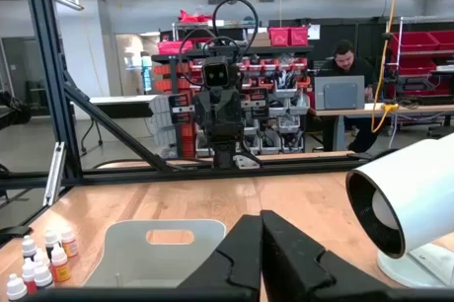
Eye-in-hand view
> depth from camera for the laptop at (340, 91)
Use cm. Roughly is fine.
About 220 cm
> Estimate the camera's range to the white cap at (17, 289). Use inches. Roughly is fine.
About 14 in
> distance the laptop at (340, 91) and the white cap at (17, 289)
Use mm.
About 2207 mm
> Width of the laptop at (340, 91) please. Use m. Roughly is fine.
About 0.21 m
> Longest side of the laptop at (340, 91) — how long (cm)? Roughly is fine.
About 33 cm
